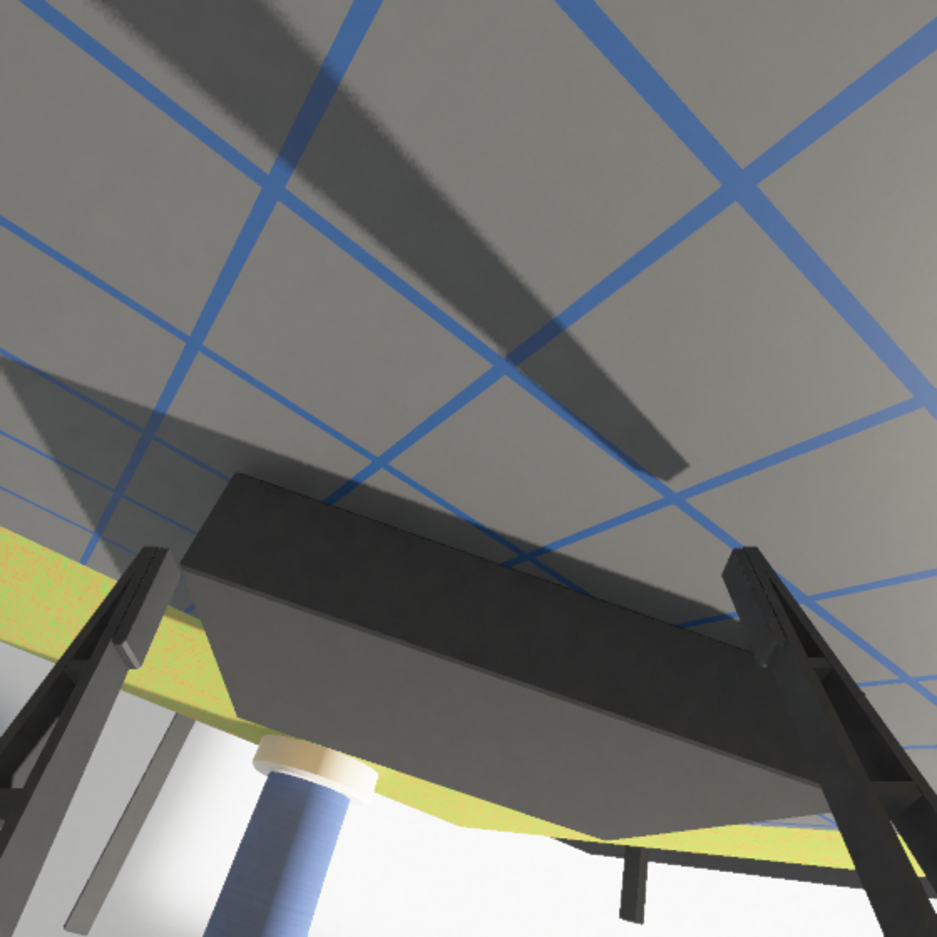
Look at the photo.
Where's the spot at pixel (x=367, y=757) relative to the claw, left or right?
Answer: left
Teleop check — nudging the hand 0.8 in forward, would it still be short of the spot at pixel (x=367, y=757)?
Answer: Yes
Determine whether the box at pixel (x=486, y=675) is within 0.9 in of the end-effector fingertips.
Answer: No
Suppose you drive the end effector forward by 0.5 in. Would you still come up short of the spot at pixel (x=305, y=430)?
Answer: Yes
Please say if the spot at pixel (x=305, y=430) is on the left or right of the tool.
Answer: left
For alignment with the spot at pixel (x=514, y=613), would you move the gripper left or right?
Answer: right
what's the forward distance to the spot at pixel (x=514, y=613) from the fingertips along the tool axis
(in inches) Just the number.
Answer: 0.6
